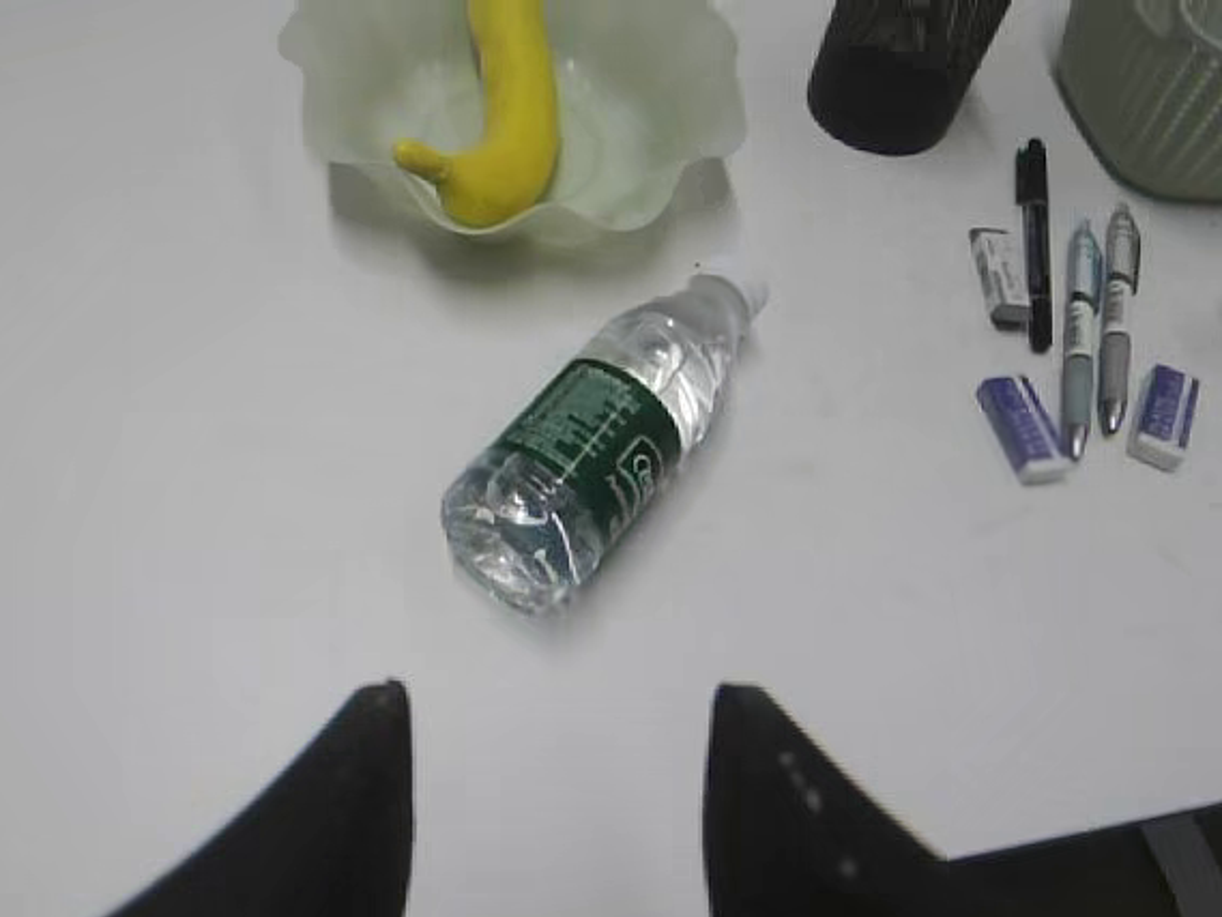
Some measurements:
Q1. The eraser @ column 1010, row 402: which way does the bottle @ column 550, row 495 have to move to get there, right or left?
A1. Right.

Q2. right or left: where does the banana @ column 495, row 181 have to go to get to the pen holder @ column 894, row 65?
A2. Right.

Q3. To get the banana @ column 495, row 181 to the eraser @ column 1010, row 402, which way does it have to go in the frame: down or up?
A3. Down.

Q4. Relative to where the bottle @ column 550, row 495 is in the frame, is the banana @ column 495, row 181 up or down?
A4. Up.

Q5. is the eraser @ column 1010, row 402 more than 0.011 meters across
Reply YES or NO.
A5. YES.

Q6. is the bottle @ column 550, row 495 less than 0.09 meters across
Reply YES or NO.
A6. YES.

